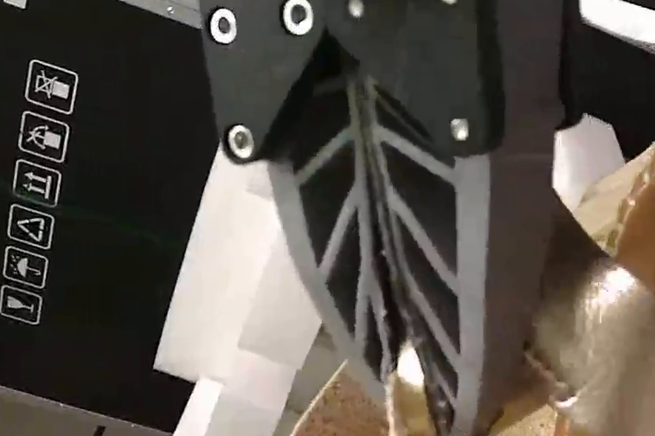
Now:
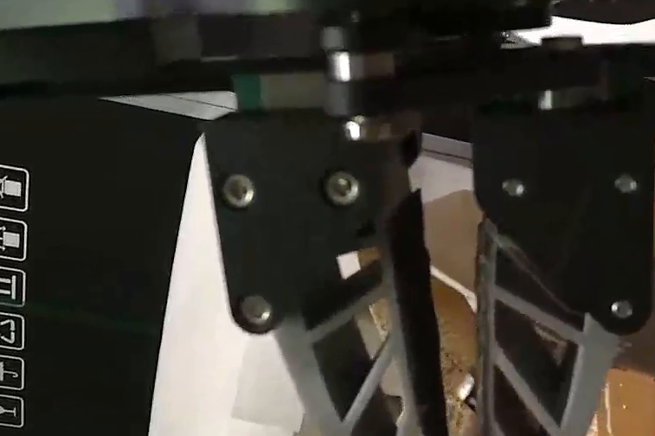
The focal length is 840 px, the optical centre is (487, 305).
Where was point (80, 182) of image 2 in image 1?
[127, 99]
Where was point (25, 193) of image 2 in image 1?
[72, 96]
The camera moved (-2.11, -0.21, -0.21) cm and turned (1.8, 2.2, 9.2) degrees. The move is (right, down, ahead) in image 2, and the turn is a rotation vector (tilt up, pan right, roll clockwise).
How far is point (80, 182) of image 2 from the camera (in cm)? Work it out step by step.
Match in image 1: (127, 99)
Lens distortion: too large to triangulate
Depth ≈ 112.4 cm
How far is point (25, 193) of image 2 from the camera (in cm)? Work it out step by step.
Match in image 1: (72, 96)
Lens distortion: too large to triangulate
Depth ≈ 112.0 cm
